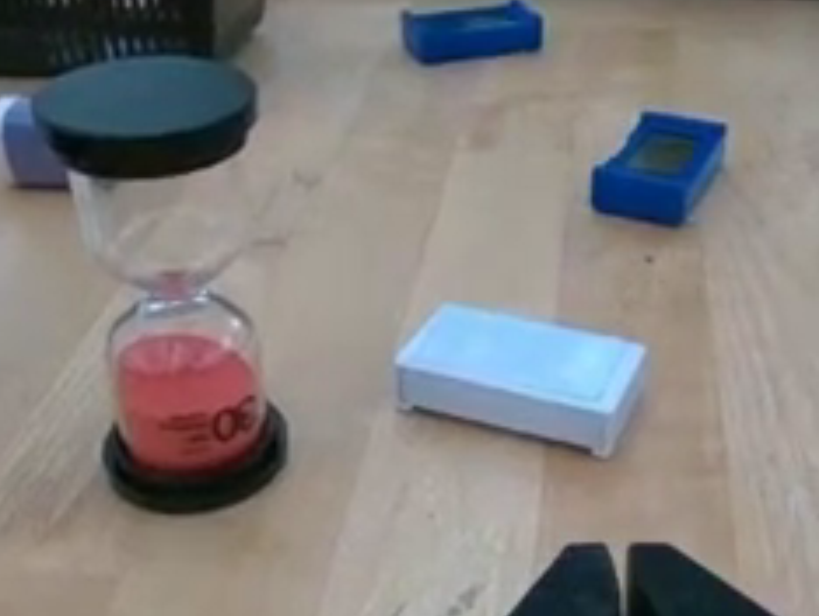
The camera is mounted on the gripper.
The maximum extent of the white block is roughly 63 mm.
In camera coordinates, the white block has a depth of 295 mm.
In the real scene, the white block at column 533, row 376 and the red sand timer at column 152, row 113 are separated by 116 mm, point to point.
